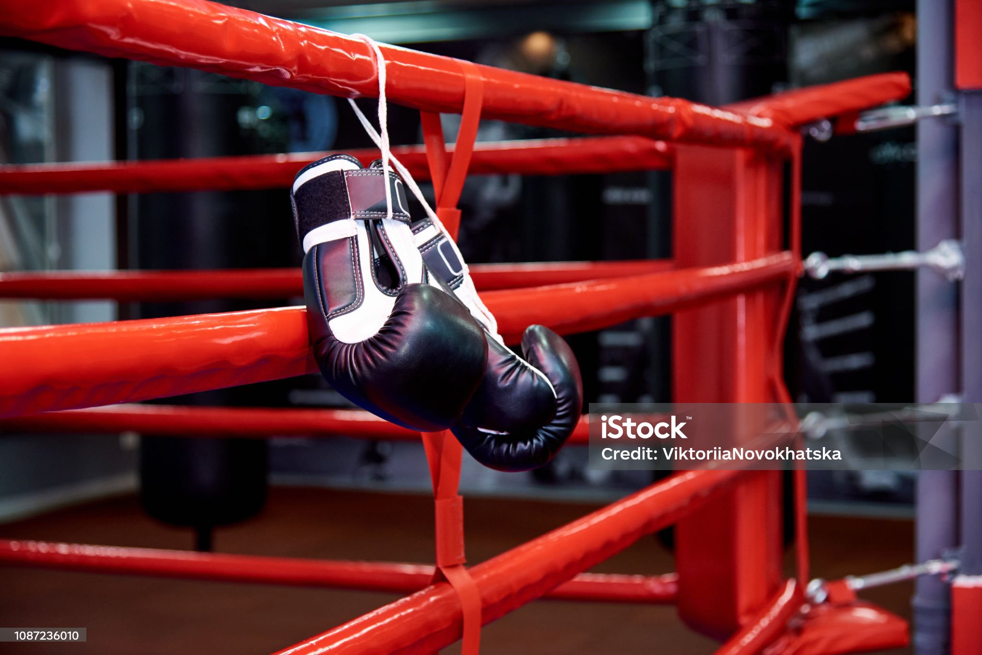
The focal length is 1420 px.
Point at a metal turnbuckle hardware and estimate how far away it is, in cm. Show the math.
Pixel: (893, 262)
Opposite edges: (804, 266), (964, 258)
Span in pixels = sqrt((964 - 804)^2 + (266 - 258)^2) = 160 px
Real span: about 24.9 cm
Distance from the camera = focal length * real span / span in pixels = 1420 * 24.9 / 160 = 221.0 cm
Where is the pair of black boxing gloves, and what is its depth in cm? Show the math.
Pixel: (420, 325)
Opposite edges: (294, 184), (547, 461)
Span in pixels = sqrt((547 - 294)^2 + (461 - 184)^2) = 375 px
Real span: about 33.4 cm
Distance from the camera = focal length * real span / span in pixels = 1420 * 33.4 / 375 = 126.5 cm
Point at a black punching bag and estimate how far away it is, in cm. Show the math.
Pixel: (202, 245)
Opposite edges: (194, 72), (206, 547)
Span in pixels = sqrt((206 - 194)^2 + (547 - 72)^2) = 475 px
Real span: about 137.5 cm
Distance from the camera = focal length * real span / span in pixels = 1420 * 137.5 / 475 = 411.1 cm
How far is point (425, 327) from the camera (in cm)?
118.7
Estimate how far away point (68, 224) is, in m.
5.361
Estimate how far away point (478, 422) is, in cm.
130.1
